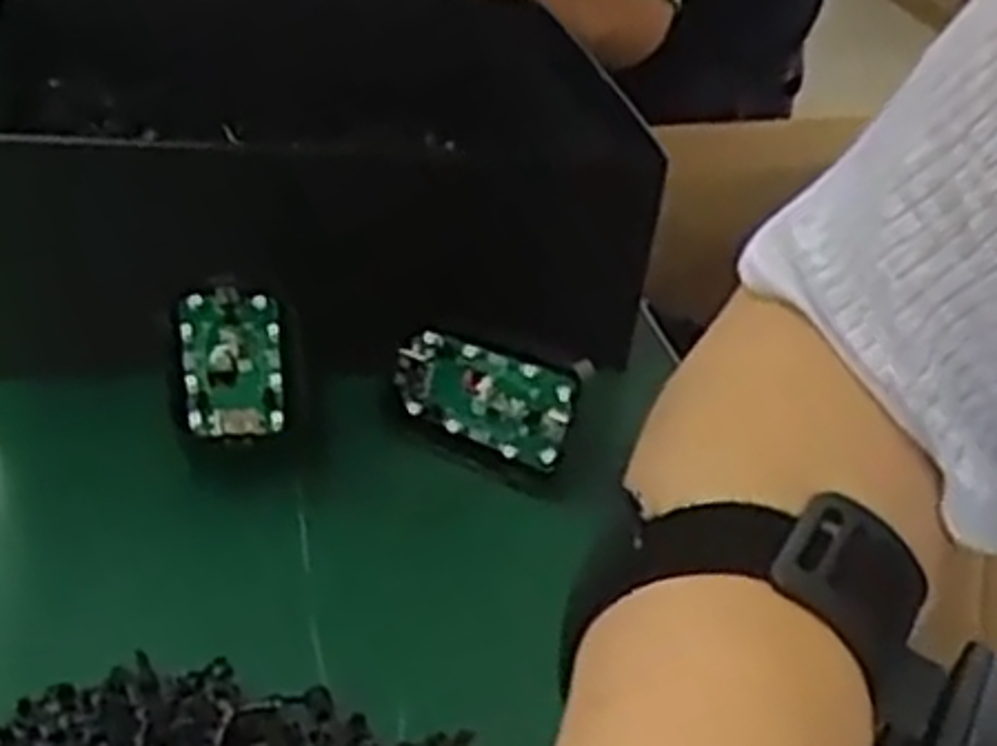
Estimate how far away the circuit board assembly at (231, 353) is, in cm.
46.3
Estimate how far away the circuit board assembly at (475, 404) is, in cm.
47.1
